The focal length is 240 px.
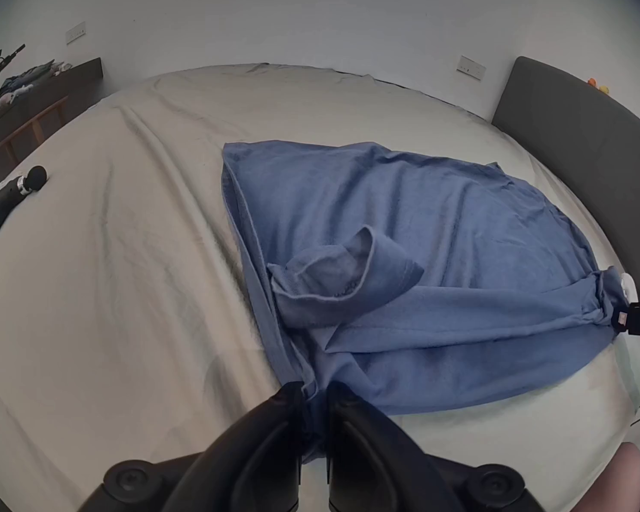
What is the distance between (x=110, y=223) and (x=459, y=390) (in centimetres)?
33.9

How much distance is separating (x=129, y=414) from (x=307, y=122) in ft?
1.498

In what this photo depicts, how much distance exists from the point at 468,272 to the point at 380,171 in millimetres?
160

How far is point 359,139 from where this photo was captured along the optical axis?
374 mm

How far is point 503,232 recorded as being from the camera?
25.2 cm

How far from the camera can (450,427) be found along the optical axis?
0.406ft

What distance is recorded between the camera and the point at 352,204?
0.237 m

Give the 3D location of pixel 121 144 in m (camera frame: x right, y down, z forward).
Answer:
(-0.345, -0.208, 0.309)

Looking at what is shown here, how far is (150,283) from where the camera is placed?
156 mm

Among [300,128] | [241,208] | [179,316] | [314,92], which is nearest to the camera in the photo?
[179,316]

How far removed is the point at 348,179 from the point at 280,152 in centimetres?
9.7

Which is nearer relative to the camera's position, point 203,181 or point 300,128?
point 203,181

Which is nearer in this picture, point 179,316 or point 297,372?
point 297,372

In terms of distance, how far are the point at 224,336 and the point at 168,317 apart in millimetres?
44

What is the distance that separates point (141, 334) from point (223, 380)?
0.069 meters

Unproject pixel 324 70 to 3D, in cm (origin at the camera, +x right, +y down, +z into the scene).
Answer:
(2.5, -86.2, 93.1)

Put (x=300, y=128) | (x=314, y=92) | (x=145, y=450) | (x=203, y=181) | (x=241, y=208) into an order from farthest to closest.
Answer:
(x=314, y=92), (x=300, y=128), (x=203, y=181), (x=241, y=208), (x=145, y=450)

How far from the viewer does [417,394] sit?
127mm

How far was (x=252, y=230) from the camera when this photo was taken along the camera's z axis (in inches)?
7.33

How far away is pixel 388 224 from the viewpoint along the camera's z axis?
22.3 centimetres

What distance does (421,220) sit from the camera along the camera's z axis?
0.779 feet

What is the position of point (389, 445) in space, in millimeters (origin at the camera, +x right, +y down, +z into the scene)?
(21, 56, 56)

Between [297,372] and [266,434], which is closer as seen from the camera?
[266,434]
